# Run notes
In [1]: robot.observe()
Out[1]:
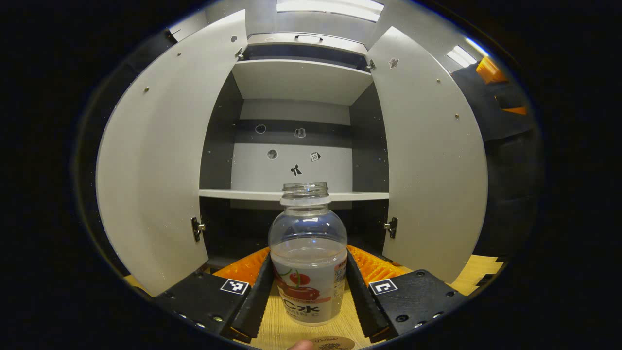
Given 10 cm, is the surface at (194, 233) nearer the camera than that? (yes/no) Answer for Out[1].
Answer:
No.
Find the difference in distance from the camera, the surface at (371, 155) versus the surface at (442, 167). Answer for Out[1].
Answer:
27.1 cm.
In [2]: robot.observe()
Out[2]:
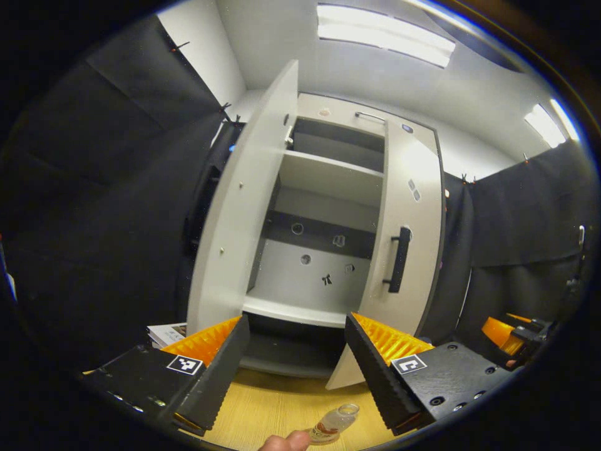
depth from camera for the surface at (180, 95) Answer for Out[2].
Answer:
62.6 cm.
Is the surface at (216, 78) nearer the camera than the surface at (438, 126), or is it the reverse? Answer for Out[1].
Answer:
The surface at (438, 126).
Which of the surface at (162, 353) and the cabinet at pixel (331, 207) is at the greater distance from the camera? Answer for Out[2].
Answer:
The cabinet at pixel (331, 207).
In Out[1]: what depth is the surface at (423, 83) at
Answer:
20.9 cm.
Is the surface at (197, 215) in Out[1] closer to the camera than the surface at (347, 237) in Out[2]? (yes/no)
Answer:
Yes.
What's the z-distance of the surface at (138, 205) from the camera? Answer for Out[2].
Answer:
64.3 cm.
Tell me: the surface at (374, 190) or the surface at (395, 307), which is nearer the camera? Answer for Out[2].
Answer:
The surface at (395, 307).
